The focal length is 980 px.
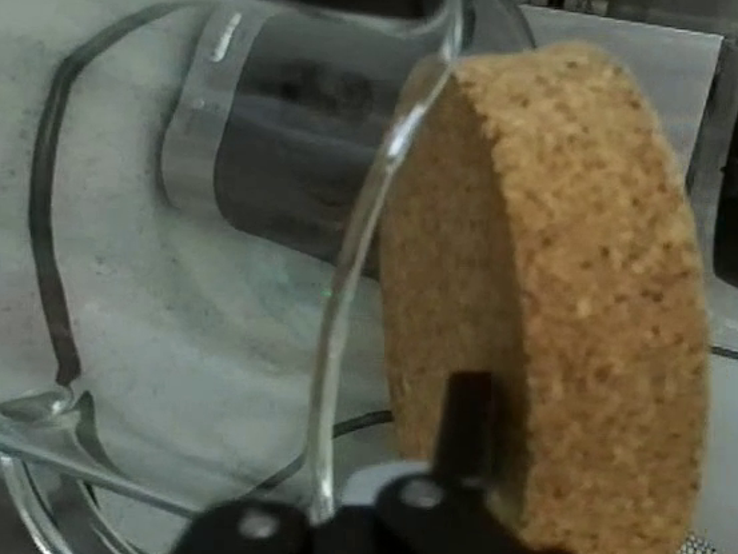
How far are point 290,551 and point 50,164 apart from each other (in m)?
0.263

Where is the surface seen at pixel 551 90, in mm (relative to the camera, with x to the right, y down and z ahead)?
(30, -30, 156)

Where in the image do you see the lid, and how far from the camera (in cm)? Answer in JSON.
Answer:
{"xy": [591, 305], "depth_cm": 14.3}

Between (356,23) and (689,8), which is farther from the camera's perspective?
(689,8)

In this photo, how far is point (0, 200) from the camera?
0.348 meters

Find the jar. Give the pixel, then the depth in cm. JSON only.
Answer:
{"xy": [346, 285], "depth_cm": 15.6}

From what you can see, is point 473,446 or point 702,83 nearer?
point 473,446

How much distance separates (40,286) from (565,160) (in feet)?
0.738

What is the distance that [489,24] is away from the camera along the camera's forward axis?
0.191m

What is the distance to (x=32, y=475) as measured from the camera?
0.270 metres

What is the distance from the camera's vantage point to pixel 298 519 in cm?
11.5

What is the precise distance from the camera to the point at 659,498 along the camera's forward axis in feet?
0.491

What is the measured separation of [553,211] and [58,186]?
0.232 meters

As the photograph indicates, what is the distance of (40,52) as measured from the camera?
0.353m

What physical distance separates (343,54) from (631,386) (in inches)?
3.50

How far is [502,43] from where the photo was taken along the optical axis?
0.196 metres

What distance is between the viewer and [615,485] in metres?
0.148

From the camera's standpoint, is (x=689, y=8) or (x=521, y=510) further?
(x=689, y=8)

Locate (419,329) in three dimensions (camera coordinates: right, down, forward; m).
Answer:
(0.010, 0.010, 0.187)
